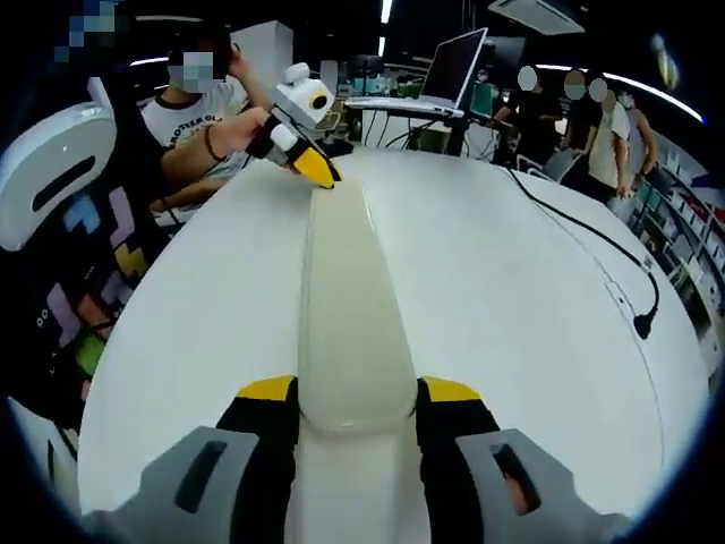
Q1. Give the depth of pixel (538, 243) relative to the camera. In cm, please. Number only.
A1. 24.9

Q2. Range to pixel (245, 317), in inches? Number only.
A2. 6.2

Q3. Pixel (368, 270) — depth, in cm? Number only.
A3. 15.6

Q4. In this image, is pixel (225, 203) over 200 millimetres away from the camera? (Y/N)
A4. Y

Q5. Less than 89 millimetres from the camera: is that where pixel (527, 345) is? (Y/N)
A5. N

